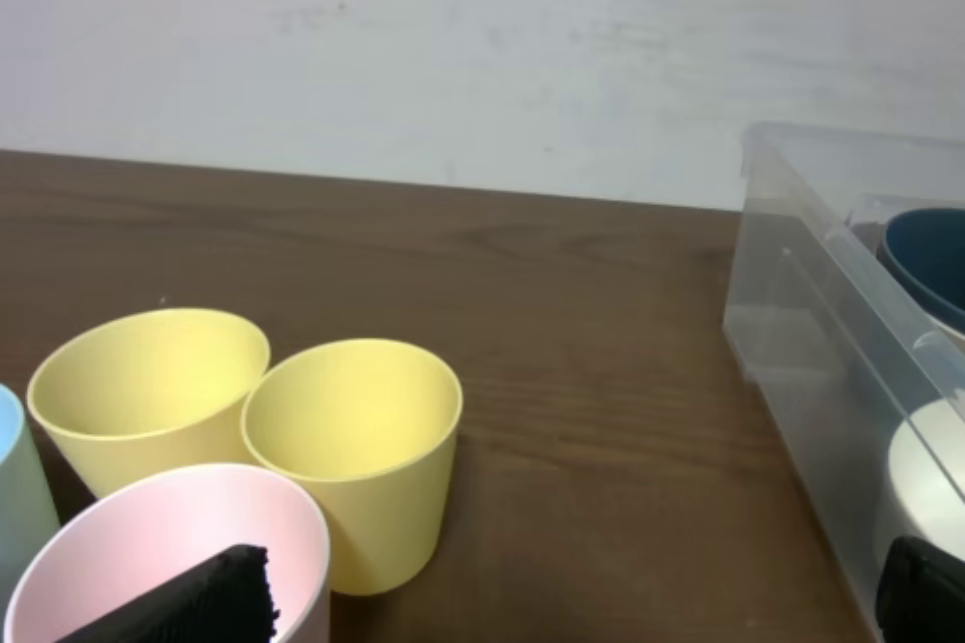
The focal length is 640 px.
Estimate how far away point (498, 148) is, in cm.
58.1
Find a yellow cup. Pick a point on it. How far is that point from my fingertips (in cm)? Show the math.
Where the fingertips would meet: pixel (556, 575), depth ≈ 9.5 cm
Yellow cup: pixel (354, 408), depth ≈ 27.4 cm
Ahead = object depth − fingertip depth = 27.4 − 9.5 = 17.9 cm
Right of the fingertips ≈ -8.9 cm
Down from the fingertips ≈ -0.9 cm
Distance = √(ahead² + right² + down²) = √(17.9² + (-8.9)² + (-0.9)²) = 20.0 cm
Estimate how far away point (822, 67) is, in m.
0.547
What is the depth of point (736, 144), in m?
0.584
